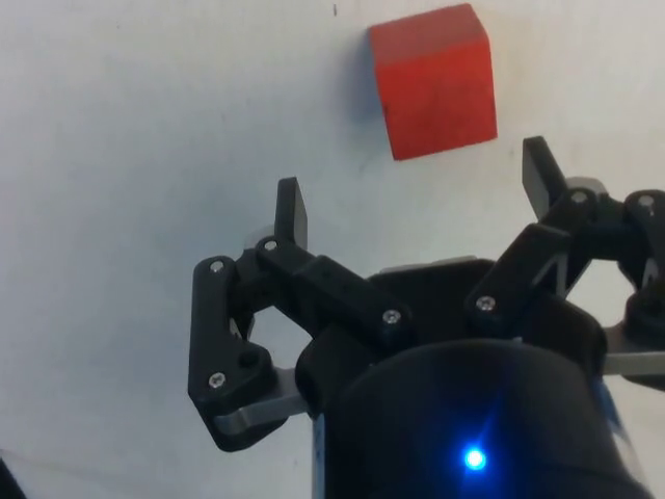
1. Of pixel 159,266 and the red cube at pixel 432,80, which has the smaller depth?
the red cube at pixel 432,80
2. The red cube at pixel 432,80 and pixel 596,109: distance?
~11.8 centimetres
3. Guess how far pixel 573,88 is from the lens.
~33.6 centimetres
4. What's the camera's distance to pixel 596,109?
~34.4 centimetres
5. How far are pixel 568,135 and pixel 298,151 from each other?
~15.0 centimetres
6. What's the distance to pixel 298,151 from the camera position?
~35.5 centimetres
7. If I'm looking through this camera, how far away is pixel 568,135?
~35.3 centimetres
